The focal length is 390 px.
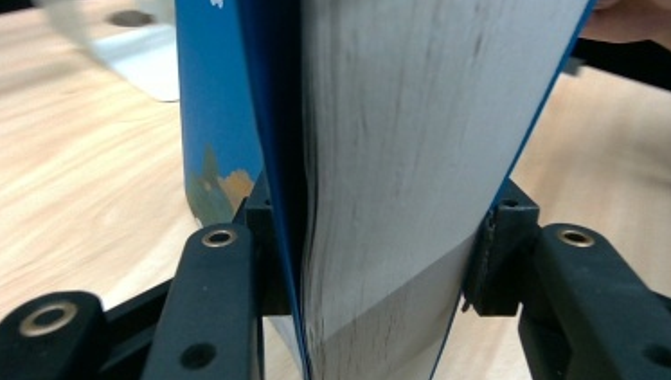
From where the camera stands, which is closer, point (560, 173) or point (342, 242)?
point (342, 242)

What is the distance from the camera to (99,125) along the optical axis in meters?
0.271

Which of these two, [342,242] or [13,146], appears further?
[13,146]

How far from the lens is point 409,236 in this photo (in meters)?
0.074

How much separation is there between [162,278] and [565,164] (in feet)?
0.877

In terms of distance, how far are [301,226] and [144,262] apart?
0.156 m

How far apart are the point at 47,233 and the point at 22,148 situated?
8.2cm

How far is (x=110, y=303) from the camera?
0.578 ft

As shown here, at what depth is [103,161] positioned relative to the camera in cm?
24.5

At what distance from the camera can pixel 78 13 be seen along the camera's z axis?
0.291 m

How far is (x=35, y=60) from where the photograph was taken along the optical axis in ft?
1.085

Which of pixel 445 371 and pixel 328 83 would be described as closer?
pixel 328 83

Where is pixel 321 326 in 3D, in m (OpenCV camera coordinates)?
(-0.003, 0.029, 0.084)

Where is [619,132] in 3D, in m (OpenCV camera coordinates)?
(0.234, -0.047, 0.311)

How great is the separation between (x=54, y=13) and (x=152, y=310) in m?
0.344

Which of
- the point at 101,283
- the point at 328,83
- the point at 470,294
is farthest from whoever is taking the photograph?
the point at 101,283

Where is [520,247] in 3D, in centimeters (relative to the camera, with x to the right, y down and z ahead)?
(4.0, 1.2, 8.2)

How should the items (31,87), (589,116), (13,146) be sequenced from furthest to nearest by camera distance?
(589,116), (31,87), (13,146)

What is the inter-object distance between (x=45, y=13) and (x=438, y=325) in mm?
385

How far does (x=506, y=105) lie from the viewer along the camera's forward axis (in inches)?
2.45

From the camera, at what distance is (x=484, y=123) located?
63 millimetres

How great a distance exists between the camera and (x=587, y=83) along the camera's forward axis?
1.227ft

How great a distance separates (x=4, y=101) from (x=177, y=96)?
0.381ft
